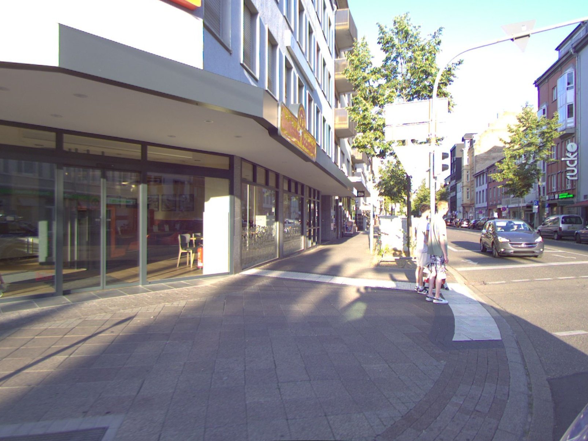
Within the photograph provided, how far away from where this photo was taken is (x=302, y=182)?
1509cm

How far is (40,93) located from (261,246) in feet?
21.4

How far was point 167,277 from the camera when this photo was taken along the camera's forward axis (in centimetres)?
731

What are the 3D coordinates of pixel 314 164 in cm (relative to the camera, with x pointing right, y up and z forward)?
(58, 152, 1020)

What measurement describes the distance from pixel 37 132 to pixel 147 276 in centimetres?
315

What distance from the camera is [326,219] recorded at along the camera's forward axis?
72.9 ft

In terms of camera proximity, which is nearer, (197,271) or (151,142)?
(151,142)

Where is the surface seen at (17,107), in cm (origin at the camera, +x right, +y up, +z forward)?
(-387, 153, 531)

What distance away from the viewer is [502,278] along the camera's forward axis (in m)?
8.94

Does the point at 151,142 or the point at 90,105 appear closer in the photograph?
the point at 90,105

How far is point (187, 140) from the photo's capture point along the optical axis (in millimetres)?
7213

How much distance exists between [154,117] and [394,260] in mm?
9415

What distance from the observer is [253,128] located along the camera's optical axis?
20.5ft

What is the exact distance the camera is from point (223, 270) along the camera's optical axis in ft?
26.9

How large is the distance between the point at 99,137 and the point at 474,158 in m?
76.1

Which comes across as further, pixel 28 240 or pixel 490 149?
pixel 490 149

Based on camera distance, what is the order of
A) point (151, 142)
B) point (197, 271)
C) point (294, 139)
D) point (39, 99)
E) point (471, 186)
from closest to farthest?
1. point (39, 99)
2. point (294, 139)
3. point (151, 142)
4. point (197, 271)
5. point (471, 186)

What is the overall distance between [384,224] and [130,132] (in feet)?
36.6

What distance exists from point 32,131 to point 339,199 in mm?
21920

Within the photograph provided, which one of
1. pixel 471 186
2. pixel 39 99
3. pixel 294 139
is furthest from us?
pixel 471 186

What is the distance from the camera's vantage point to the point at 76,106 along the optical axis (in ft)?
17.0

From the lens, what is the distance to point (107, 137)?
7.18 m

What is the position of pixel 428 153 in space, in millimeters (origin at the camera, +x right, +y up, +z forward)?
(3348, 1594, 8891)
